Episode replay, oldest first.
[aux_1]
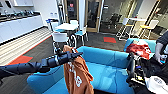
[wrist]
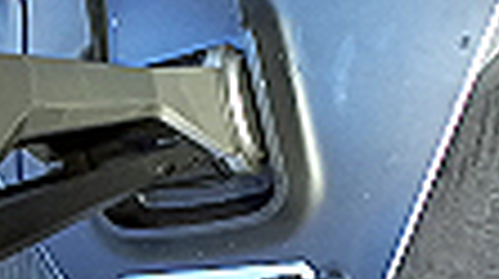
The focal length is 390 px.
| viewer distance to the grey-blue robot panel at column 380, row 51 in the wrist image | 38.0 cm. |
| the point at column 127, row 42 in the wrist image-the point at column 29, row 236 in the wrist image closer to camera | The point at column 29, row 236 in the wrist image. |
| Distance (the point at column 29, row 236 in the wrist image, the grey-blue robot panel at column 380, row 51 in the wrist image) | 33.4 cm. |
